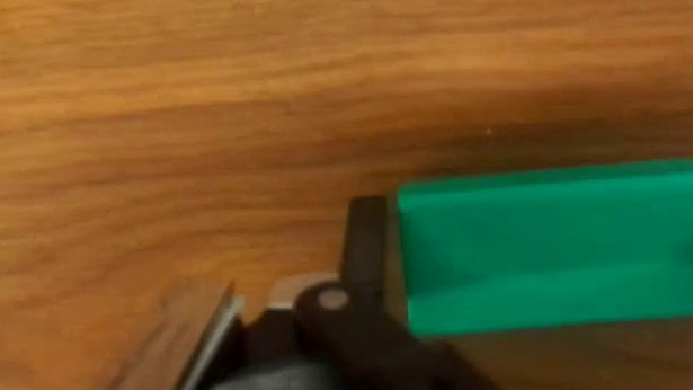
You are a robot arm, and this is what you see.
From the viewpoint of this photo, pixel (63, 231) is 19.9 cm away.
Pixel (636, 18) appears at a camera distance of 16.1 cm.
The camera sees pixel (624, 276) at a depth of 15.5 cm.
The depth of pixel (646, 214) is 15.3 cm.
